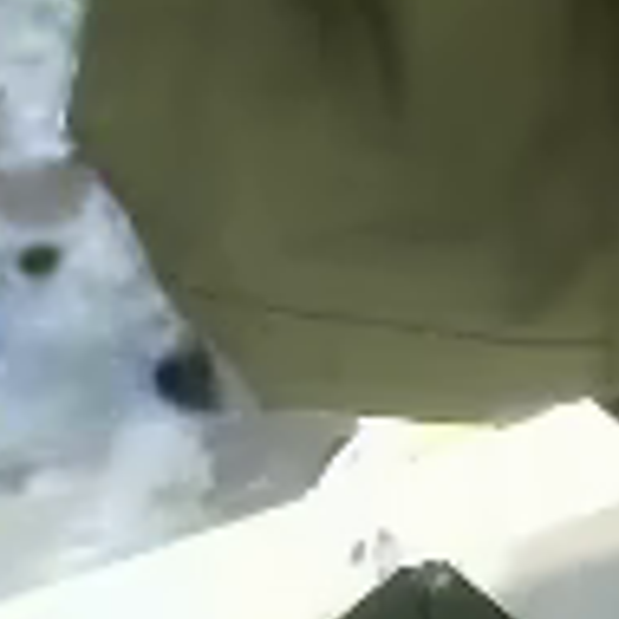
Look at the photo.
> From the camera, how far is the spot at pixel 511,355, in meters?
0.22 m
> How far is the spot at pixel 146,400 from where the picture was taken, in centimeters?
27 cm
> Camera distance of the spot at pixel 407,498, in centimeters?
28 cm
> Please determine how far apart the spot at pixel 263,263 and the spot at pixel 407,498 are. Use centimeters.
7 cm
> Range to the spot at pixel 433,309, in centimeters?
22 cm
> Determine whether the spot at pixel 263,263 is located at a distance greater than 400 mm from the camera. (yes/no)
No
